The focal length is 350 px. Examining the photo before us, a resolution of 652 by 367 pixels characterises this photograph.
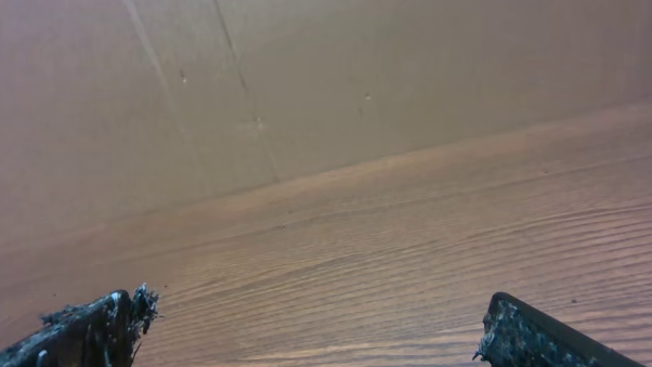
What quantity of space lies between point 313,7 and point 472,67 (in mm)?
263

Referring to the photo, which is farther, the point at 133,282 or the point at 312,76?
the point at 312,76

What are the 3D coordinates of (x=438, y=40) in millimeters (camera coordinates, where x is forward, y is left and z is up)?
(536, -170, 217)

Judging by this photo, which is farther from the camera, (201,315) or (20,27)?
(20,27)

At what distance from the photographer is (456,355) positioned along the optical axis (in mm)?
268

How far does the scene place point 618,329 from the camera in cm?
25.3

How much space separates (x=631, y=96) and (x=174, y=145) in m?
0.761

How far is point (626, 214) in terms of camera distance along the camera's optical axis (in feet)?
1.134

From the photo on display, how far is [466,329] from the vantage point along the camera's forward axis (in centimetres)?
28.5

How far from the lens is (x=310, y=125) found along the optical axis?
0.606m

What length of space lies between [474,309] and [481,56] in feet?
1.322

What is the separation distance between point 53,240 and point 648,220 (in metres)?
0.950

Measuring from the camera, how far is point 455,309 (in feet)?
0.998

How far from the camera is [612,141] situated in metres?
0.465

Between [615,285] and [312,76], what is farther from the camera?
[312,76]

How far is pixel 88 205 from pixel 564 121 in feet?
2.892

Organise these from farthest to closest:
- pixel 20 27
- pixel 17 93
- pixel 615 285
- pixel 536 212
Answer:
pixel 17 93
pixel 20 27
pixel 536 212
pixel 615 285

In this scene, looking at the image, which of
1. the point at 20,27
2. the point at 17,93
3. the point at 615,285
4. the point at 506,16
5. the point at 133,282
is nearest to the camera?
the point at 615,285

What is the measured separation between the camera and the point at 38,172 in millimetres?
678

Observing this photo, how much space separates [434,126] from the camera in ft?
1.949

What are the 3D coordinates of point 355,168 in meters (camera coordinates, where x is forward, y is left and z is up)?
(0.612, -0.051, 0.026)

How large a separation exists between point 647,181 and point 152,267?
2.025 ft

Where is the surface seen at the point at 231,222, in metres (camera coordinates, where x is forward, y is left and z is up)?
(0.562, 0.153, -0.063)
